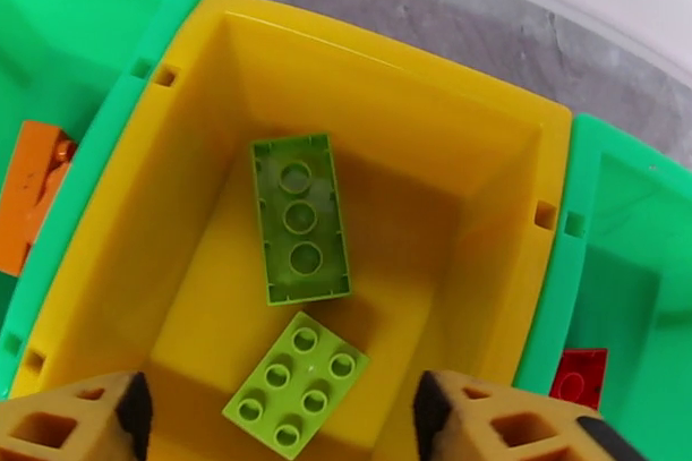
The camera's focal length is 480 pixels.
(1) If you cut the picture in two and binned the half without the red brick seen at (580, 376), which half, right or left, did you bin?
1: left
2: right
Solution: 1
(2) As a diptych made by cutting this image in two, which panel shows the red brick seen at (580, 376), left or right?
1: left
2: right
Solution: 2
